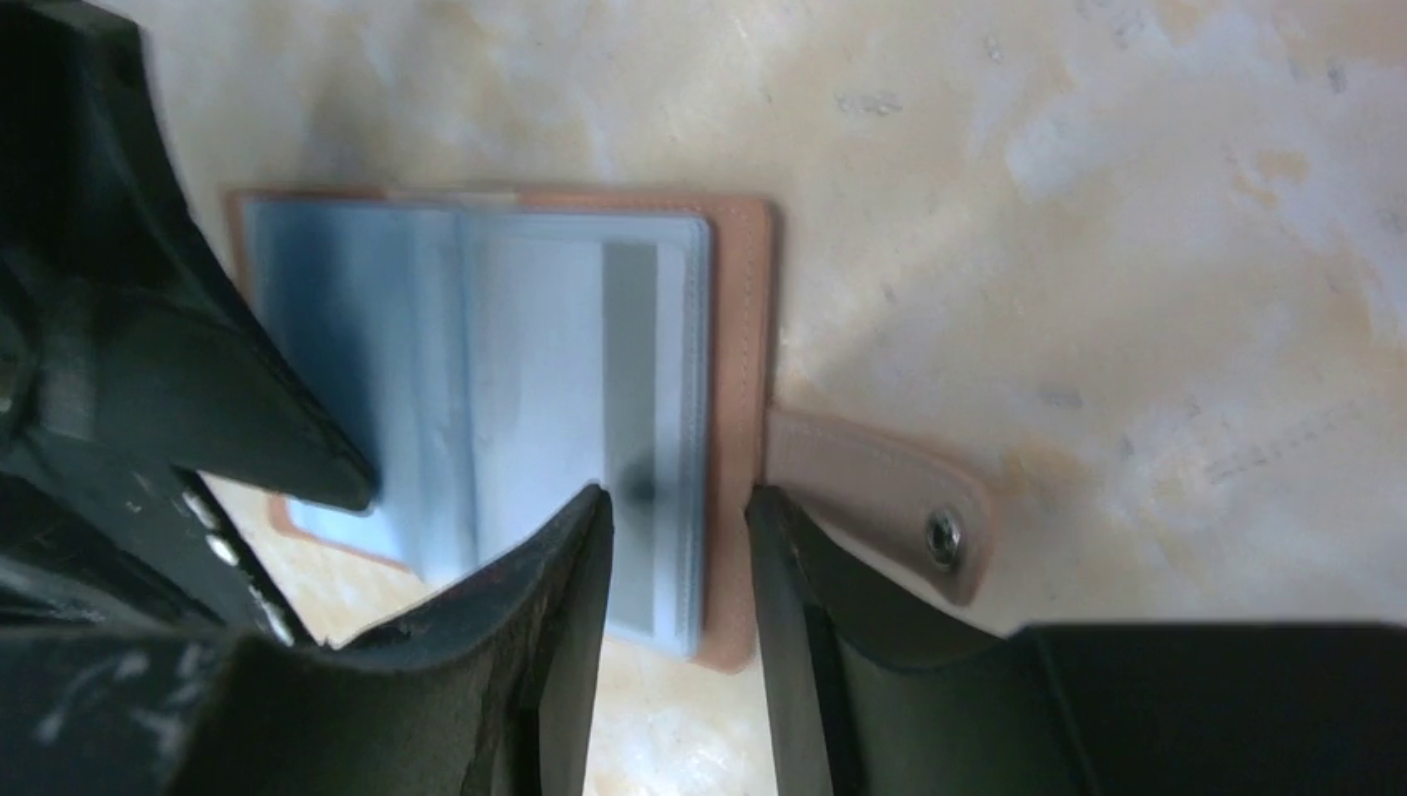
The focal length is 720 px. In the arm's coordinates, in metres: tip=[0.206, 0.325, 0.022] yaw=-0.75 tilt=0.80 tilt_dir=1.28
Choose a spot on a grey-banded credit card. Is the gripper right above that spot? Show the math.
Grey-banded credit card: pixel (644, 413)
Spot straight below the gripper: (697, 493)
Offset right in the picture ≈ -0.012 m
Offset up in the picture ≈ 0.016 m
Picture right, in the arm's axes = (cos(yaw), sin(yaw)) = (cos(-0.75), sin(-0.75)) = (0.732, -0.682)
Picture up, in the arm's axes = (-sin(yaw), cos(yaw)) = (0.682, 0.732)
Move = offset right × picture right + offset up × picture up = -0.012 × (0.732, -0.682) + 0.016 × (0.682, 0.732) = (0.002, 0.020) m
Goal = tip + move = (0.206, 0.325) + (0.002, 0.020) = (0.208, 0.345) m
Distance to move = √(0.002² + 0.020²) = 0.02010 m
Lined up (within 0.02 m)? 0.02010 ≥ 0.02, so no
